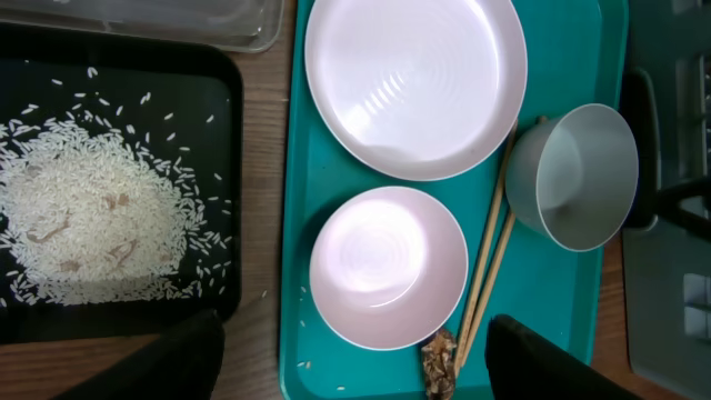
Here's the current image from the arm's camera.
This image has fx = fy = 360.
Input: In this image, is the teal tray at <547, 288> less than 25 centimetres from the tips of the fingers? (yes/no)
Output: no
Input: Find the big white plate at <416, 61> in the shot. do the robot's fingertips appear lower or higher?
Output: lower
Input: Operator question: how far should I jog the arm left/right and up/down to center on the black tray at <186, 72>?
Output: 12.2 centimetres left and 4.1 centimetres up
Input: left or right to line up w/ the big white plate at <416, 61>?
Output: right
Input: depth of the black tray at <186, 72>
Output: approximately 25.8 centimetres
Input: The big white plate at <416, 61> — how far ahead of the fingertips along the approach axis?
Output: approximately 24.5 centimetres
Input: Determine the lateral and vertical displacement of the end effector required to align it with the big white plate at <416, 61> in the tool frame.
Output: 4.9 centimetres right and 4.5 centimetres up
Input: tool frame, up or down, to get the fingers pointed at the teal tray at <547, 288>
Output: down
